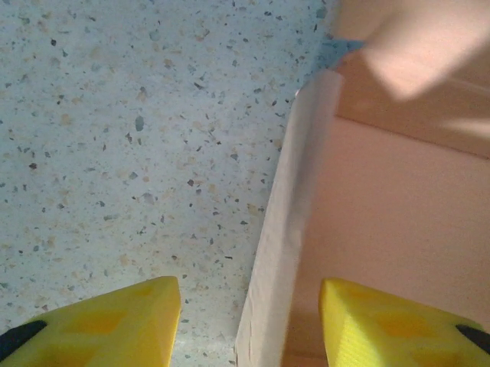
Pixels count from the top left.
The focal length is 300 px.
TCP correction for the paper box at pixel <383, 213>: 6cm to the right and 0cm up
